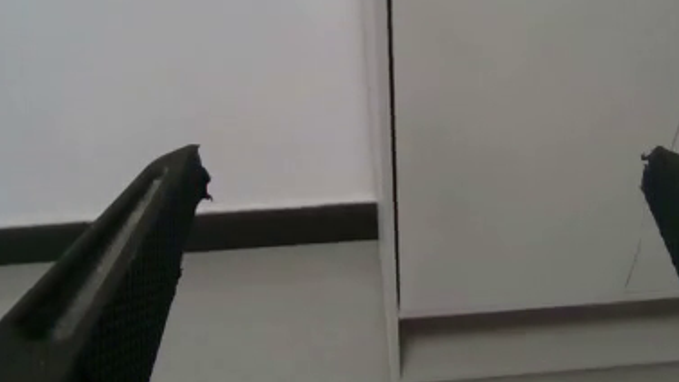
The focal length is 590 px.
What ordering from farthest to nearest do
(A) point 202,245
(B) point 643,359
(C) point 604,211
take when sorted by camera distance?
1. (A) point 202,245
2. (B) point 643,359
3. (C) point 604,211

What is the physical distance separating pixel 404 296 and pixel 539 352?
21.1 cm

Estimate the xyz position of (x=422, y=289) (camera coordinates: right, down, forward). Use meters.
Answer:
(0.075, 0.089, 0.528)

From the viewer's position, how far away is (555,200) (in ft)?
1.543

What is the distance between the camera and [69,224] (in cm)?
76.5

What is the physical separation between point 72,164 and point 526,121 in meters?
0.545

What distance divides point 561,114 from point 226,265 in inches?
19.43

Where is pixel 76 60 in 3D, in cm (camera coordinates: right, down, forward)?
(-28.2, -14.0, 64.6)

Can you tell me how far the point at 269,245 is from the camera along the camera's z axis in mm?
789

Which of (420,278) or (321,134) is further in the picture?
(321,134)

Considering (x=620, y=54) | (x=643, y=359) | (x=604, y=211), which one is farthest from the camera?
(x=643, y=359)

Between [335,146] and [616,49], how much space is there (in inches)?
14.88

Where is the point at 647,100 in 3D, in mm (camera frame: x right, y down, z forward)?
(225, -67, 414)

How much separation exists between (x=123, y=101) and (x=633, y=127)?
0.529 m

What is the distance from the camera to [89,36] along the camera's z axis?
63.2cm

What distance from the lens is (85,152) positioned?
2.337 ft

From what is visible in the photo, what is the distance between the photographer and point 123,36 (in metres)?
0.633

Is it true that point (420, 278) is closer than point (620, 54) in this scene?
No

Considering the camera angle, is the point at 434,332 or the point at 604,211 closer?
the point at 604,211

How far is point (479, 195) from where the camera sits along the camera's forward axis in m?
0.463

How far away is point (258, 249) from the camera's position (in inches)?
31.01

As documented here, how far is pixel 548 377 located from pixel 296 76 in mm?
435

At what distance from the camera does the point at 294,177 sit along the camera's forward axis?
0.737m
